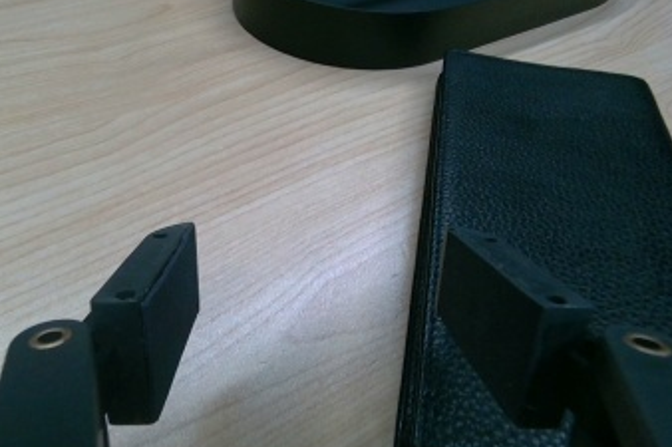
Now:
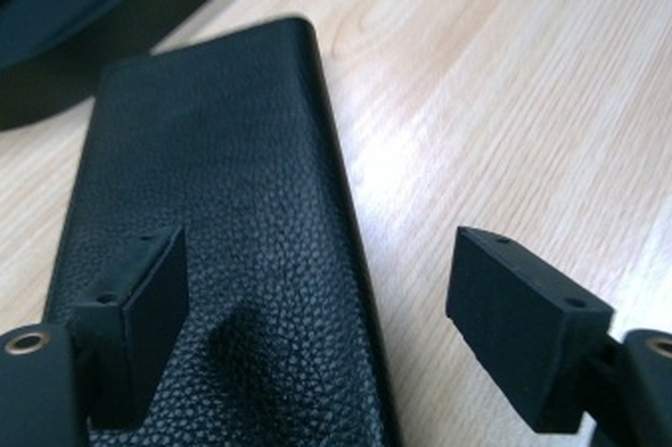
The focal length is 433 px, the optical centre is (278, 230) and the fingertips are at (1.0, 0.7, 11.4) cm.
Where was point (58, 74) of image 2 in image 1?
[381, 37]
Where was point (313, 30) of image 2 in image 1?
[653, 98]
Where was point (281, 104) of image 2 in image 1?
[637, 146]
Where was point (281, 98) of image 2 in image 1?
[637, 141]
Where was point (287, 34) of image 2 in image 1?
[635, 92]
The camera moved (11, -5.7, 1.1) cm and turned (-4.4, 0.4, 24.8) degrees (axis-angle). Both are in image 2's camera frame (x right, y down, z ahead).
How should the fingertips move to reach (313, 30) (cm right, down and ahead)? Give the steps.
In image 1: (653, 98)
Lens distortion: small
Corrected for the turn = (653, 98) rotated by (4.4, -0.4, -24.8) degrees = (563, -89)
Parallax in x = 563 - 313 = 250 px
Pixels from centre = 563 - 278 = 285 px
Depth = (focal length * move right - pixels from centre * move ahead) / parallax = (433 * 11 - 285 * 1.1) / 250 = (4763 - 313.5) / 250 = 4449.5 / 250 = 17.8 cm
Right of the camera = (x - centre x) * depth / focal length = (313 - 278) * 17.8 / 433 = 1.4 cm
Down from the camera = (y - centre y) * depth / focal length = (30 - 230) * 17.8 / 433 = -8.2 cm
From the fingertips = (right, down, depth) - fingertips = (1.4, -8.2, 17.8) - (1.0, 0.7, 11.4) = (0.4, -8.9, 6.4) cm
Would the fingertips close on that exact spot? no
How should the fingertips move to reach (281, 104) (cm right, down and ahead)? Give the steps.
In image 1: (637, 146)
Lens distortion: small
Corrected for the turn = (637, 146) rotated by (4.4, -0.4, -24.8) degrees = (566, -35)
Parallax in x = 566 - 281 = 285 px
Pixels from centre = 566 - 278 = 288 px
Depth = (focal length * move right - pixels from centre * move ahead) / parallax = (433 * 11 - 288 * 1.1) / 285 = (4763 - 316.8) / 285 = 4446.2 / 285 = 15.6 cm
Right of the camera = (x - centre x) * depth / focal length = (281 - 278) * 15.6 / 433 = 0.1 cm
Down from the camera = (y - centre y) * depth / focal length = (104 - 230) * 15.6 / 433 = -4.5 cm
From the fingertips = (right, down, depth) - fingertips = (0.1, -4.5, 15.6) - (1.0, 0.7, 11.4) = (-0.9, -5.2, 4.2) cm
Would the fingertips close on that exact spot? no
